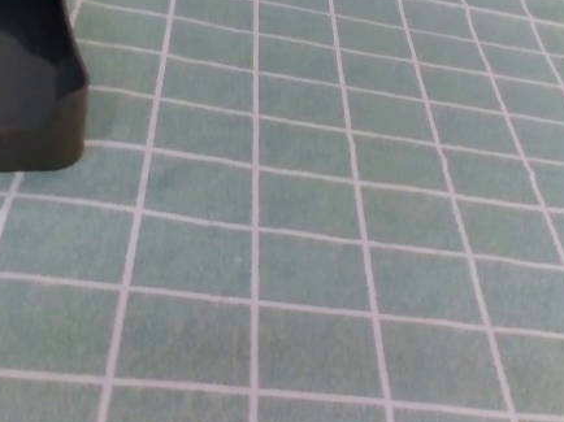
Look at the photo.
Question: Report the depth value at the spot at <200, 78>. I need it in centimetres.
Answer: 40.1 centimetres

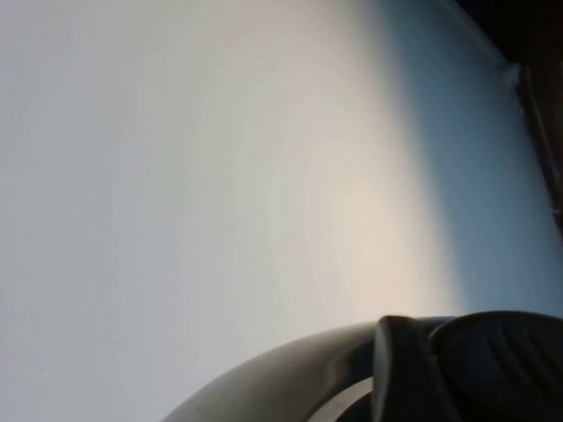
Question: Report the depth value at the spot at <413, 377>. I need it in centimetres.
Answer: 8.9 centimetres

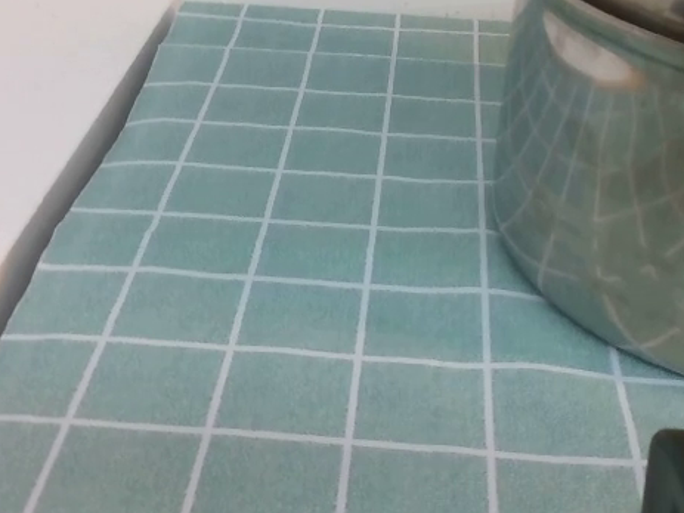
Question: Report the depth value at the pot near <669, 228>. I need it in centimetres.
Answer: 23.0 centimetres

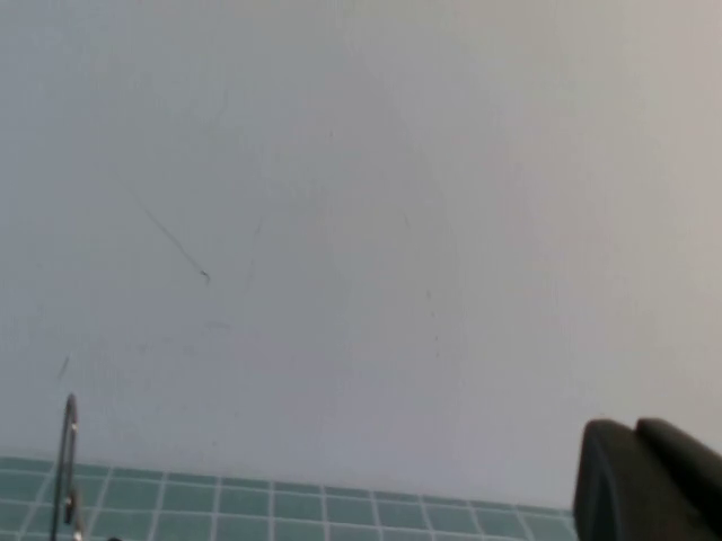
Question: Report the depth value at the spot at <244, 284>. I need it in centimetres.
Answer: 59.5 centimetres

